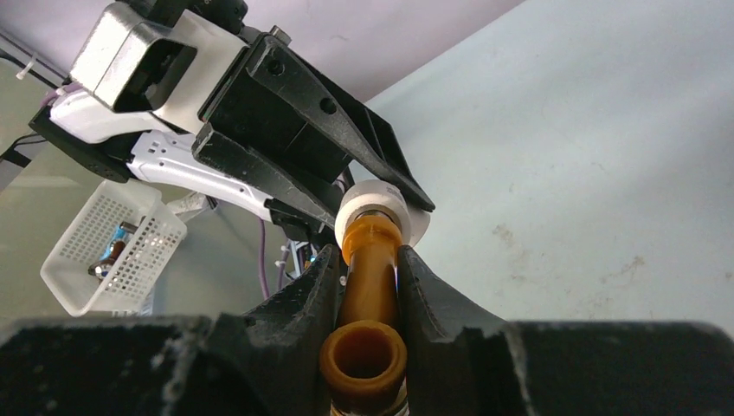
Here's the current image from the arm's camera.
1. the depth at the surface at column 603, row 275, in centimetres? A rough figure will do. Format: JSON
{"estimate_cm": 40}
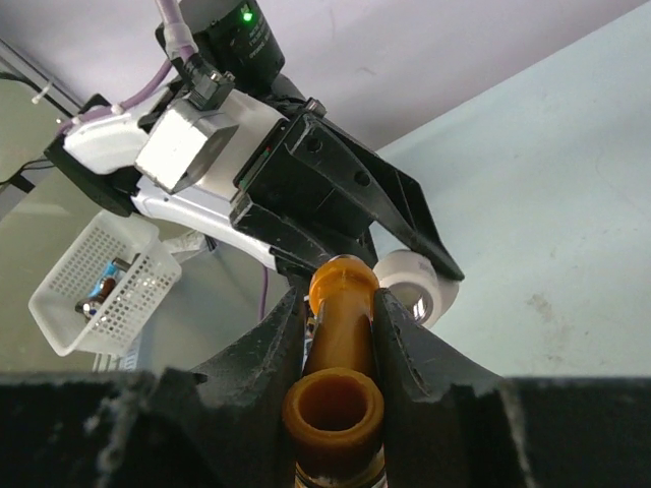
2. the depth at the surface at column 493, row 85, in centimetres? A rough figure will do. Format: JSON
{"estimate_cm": 71}
